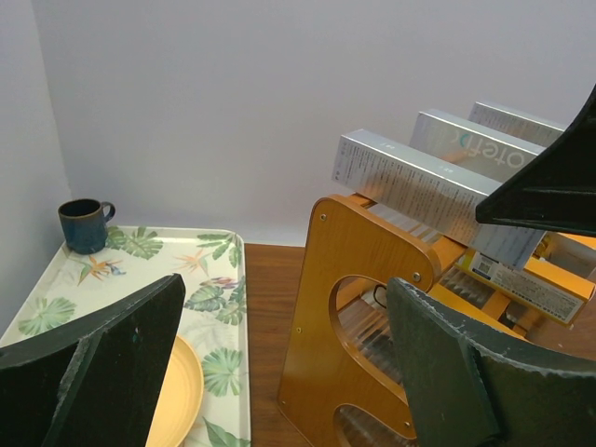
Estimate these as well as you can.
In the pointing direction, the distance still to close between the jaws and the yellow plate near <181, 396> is 5.6 cm.
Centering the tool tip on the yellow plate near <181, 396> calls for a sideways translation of 13.8 cm to the left.
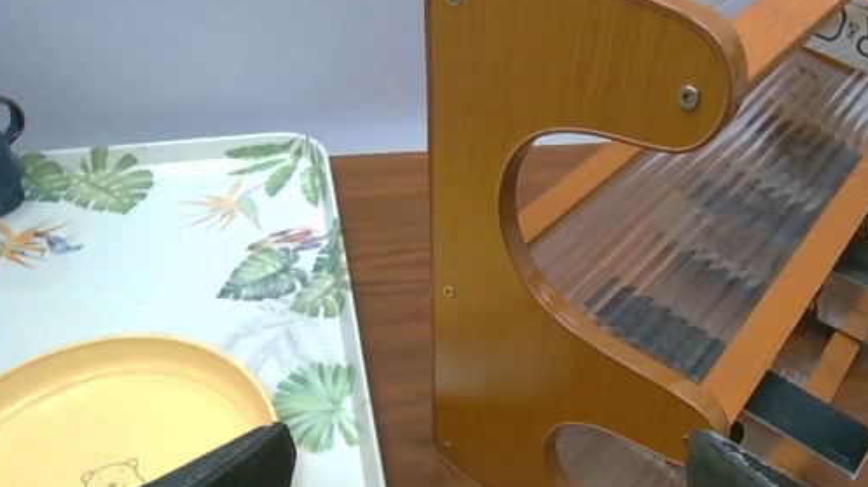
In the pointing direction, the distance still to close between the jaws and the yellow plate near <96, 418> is 15.8 cm.
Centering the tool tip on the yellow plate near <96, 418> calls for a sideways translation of 25.4 cm to the left.
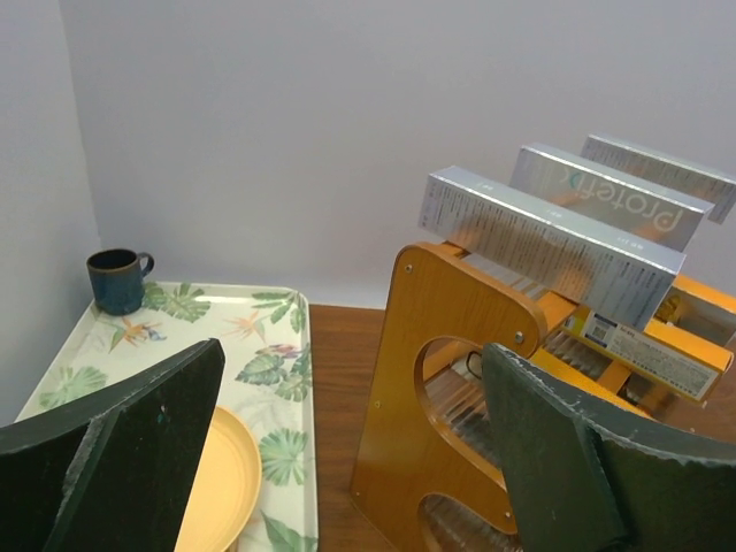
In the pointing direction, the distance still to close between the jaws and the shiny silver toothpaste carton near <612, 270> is 10.0 cm.
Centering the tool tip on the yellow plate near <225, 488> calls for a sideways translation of 13.9 cm to the left.
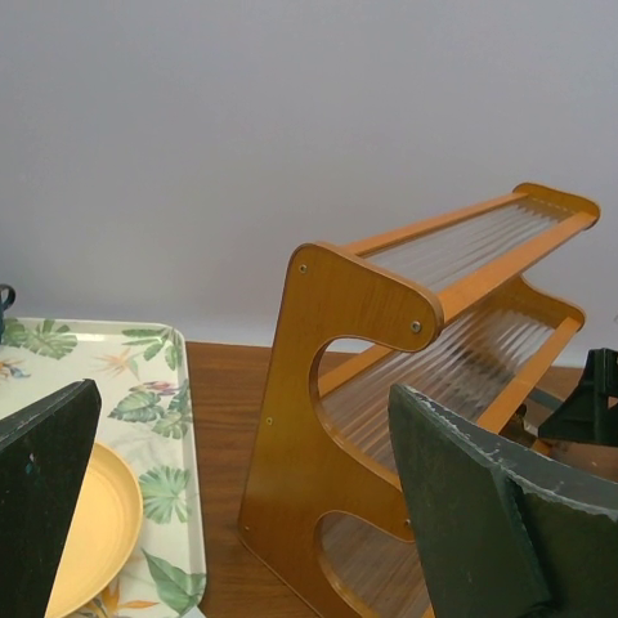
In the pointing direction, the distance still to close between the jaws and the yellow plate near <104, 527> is 7.6 cm.
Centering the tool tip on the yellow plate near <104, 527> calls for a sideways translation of 14.0 cm to the left.
